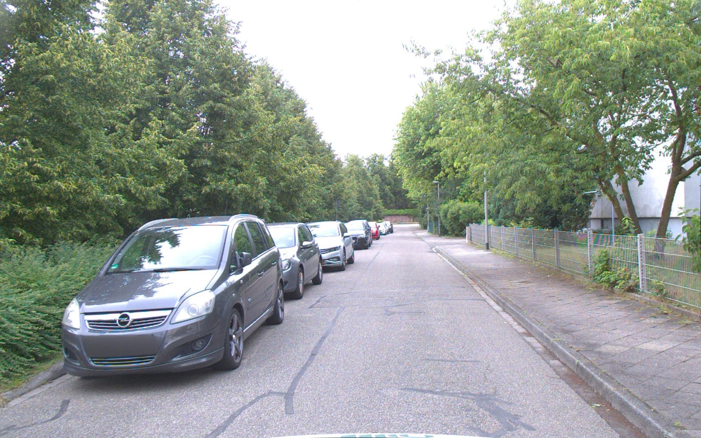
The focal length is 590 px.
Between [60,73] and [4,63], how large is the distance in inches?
63.7

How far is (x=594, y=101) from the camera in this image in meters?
12.5

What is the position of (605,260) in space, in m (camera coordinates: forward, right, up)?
(10.75, 4.55, -0.79)

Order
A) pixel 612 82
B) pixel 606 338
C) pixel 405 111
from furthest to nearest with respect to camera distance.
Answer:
pixel 405 111 > pixel 612 82 > pixel 606 338

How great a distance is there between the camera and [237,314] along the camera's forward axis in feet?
20.6

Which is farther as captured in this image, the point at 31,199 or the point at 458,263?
the point at 458,263

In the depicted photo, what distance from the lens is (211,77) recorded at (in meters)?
18.5

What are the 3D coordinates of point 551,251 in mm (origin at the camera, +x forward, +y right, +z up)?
(14959, 4945, -878)

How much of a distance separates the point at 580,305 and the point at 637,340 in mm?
2606

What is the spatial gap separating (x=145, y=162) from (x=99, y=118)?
1.31 meters

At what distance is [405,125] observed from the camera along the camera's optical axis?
187ft

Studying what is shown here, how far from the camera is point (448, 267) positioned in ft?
58.9

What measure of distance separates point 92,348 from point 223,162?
44.5 feet

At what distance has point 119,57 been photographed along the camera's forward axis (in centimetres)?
1023

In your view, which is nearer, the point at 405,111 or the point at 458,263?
the point at 458,263

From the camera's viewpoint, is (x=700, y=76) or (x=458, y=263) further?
(x=458, y=263)

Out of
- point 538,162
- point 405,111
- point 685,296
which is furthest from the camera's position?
point 405,111

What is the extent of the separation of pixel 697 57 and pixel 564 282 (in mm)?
4632

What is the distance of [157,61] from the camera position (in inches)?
394

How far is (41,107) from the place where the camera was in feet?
30.8

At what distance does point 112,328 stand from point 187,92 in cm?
1282

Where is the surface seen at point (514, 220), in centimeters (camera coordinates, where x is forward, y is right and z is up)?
(2211, 594, -18)

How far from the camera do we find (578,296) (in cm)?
1001
